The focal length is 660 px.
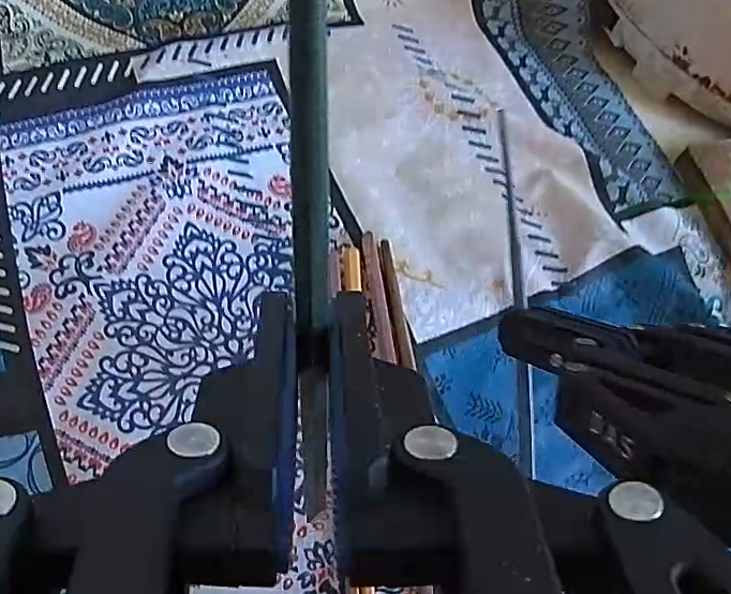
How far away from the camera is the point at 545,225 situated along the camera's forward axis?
14.81 inches

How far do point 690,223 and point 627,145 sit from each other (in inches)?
2.84

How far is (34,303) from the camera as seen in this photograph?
280 millimetres

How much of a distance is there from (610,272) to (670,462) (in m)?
0.242

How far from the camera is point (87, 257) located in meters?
0.298

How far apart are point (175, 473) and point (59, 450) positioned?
0.703 ft

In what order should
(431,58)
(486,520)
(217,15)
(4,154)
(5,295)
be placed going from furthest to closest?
(431,58)
(217,15)
(4,154)
(5,295)
(486,520)

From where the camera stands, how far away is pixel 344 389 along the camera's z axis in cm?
9.7

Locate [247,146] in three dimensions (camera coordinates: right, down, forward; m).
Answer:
(-0.065, -0.082, 0.352)

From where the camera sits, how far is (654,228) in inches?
15.44

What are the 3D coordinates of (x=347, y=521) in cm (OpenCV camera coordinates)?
(-0.2, 2.8, 7.8)

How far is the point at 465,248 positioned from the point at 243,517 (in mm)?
290

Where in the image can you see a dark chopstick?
[311, 58]

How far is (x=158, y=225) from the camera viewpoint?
0.316 meters

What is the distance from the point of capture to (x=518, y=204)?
379mm

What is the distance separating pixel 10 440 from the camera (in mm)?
253

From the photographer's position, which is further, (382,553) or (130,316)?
(130,316)

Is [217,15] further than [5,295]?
Yes
